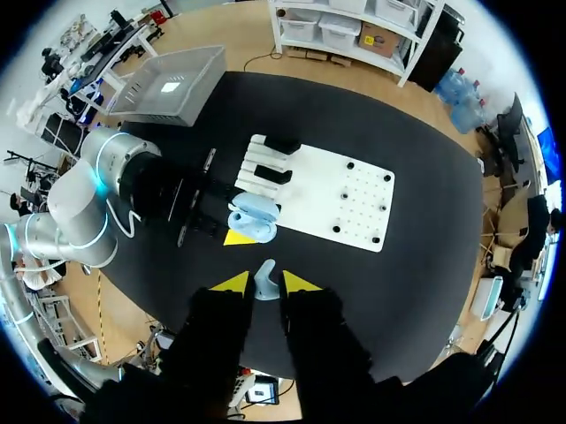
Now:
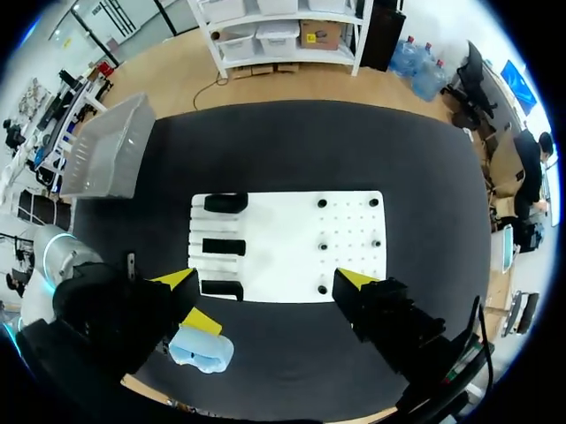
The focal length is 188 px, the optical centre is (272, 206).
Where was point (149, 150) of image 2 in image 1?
[217, 93]
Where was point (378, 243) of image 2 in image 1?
[384, 208]
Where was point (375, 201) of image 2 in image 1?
[388, 178]
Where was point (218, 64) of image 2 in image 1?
[277, 39]
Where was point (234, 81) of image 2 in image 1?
[287, 58]
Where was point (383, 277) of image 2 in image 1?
[382, 237]
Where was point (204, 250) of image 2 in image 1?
[256, 174]
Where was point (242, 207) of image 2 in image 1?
[293, 150]
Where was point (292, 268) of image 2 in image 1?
[318, 206]
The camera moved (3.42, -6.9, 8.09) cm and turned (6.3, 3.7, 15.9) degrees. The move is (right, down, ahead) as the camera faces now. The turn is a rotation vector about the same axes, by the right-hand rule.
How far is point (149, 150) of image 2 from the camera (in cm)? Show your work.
Same point in image 1: (217, 93)
Lens distortion: too large to triangulate
Depth by eye ≈ 32.8 cm
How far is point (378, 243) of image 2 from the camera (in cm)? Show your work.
Same point in image 1: (384, 208)
Lens distortion: too large to triangulate
Depth by eye ≈ 23.1 cm
